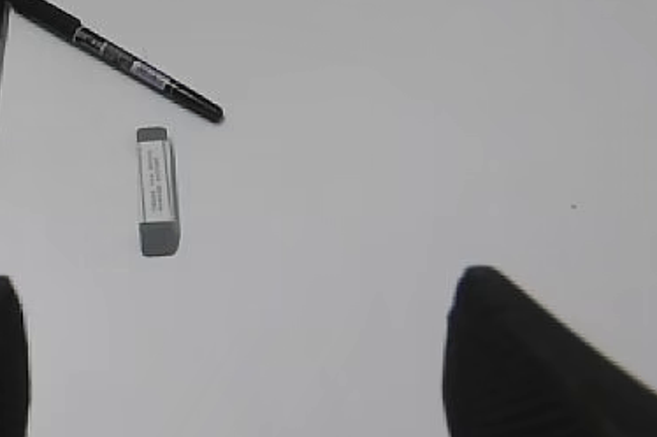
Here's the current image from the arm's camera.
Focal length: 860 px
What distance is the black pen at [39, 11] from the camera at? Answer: About 46.1 cm from the camera.
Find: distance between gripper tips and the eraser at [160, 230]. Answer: 26.4 cm, roughly.
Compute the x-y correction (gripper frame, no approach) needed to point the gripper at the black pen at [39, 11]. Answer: Move the gripper 10.2 cm left and 4.7 cm down.
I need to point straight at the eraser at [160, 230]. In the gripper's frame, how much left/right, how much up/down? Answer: The in-plane displacement from the gripper axis to the eraser at [160, 230] amounts to 3.2 cm left and 11.5 cm down.
